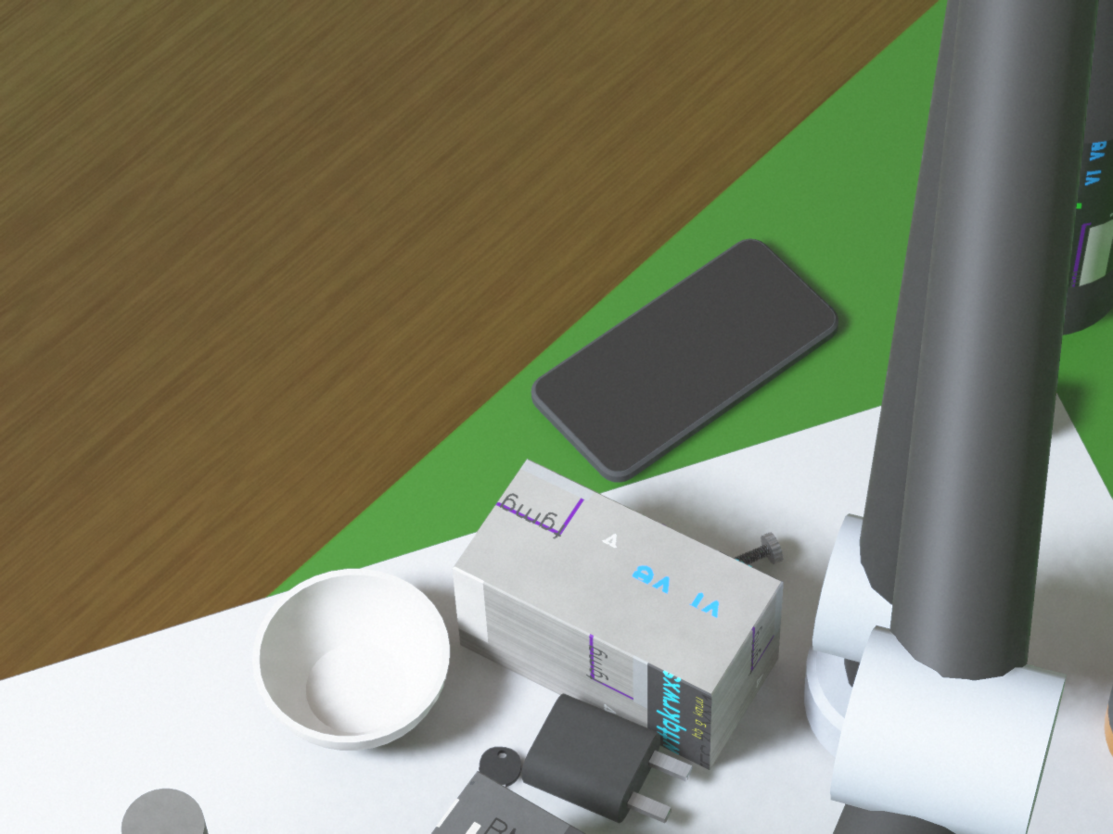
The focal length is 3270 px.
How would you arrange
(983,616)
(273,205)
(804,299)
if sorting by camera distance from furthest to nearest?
(273,205)
(804,299)
(983,616)

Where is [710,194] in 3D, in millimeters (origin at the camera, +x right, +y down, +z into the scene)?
(115, -167, 2440)

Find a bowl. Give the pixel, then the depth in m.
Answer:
[351,659], 1.463 m

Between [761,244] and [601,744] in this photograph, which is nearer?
[601,744]

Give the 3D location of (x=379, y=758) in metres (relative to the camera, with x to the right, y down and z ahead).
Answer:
(-0.078, 0.151, 1.441)

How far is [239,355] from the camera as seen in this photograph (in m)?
2.042

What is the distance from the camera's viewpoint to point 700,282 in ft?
5.136

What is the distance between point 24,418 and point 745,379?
0.535 metres

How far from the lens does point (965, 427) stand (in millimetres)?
1061

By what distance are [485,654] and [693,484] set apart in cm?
13.1

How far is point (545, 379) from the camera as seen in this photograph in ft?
5.044

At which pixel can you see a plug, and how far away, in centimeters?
(598, 761), 141.1 centimeters

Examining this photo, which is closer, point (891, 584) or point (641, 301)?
point (891, 584)

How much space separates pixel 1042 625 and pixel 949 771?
431 millimetres

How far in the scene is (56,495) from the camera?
1973 millimetres

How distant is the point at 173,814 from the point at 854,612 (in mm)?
320

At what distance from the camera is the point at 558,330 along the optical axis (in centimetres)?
237.9

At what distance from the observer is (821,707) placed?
55.63 inches

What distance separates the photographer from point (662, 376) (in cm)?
153.7
